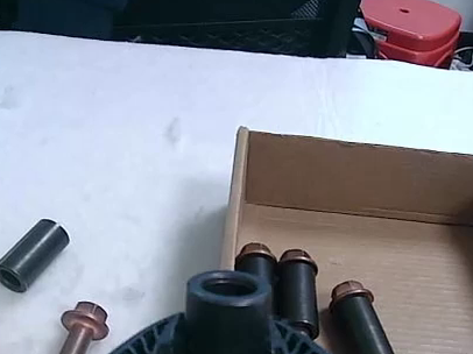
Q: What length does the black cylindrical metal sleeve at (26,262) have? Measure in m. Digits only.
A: 0.042
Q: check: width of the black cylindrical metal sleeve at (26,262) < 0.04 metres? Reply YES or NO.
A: YES.
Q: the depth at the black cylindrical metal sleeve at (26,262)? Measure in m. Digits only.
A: 0.265
